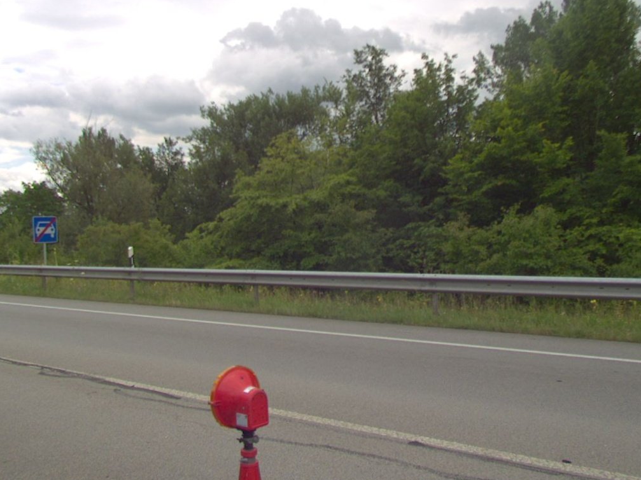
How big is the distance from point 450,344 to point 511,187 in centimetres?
836

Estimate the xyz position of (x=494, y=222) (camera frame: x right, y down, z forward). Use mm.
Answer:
(4352, -416, 16217)

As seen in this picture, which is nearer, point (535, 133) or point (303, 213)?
point (535, 133)

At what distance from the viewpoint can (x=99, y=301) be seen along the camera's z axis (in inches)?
603

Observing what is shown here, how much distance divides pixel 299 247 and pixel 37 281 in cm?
757

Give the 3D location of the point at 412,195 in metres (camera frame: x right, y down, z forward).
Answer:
(2.76, -1.32, 19.34)

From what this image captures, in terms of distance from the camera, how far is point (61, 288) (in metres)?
17.0

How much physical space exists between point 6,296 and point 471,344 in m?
14.1

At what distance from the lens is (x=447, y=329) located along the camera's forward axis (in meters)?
10.1

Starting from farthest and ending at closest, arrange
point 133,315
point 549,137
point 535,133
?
1. point 549,137
2. point 535,133
3. point 133,315

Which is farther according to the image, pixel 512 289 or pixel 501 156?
pixel 501 156

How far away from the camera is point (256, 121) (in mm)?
77381

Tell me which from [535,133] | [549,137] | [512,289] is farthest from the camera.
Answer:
[549,137]

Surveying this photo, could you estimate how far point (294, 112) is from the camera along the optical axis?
241 ft

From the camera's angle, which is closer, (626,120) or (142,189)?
(626,120)

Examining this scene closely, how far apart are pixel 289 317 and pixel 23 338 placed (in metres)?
4.54

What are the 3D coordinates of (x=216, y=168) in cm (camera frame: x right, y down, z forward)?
(-1065, -710, 6429)

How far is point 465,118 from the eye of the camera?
1912cm

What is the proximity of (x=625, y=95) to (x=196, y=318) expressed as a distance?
1380 cm

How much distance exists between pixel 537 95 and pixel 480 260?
4477mm

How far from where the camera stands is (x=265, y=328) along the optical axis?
34.2 feet

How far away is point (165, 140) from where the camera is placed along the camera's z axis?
246ft

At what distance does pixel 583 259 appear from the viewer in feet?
44.7
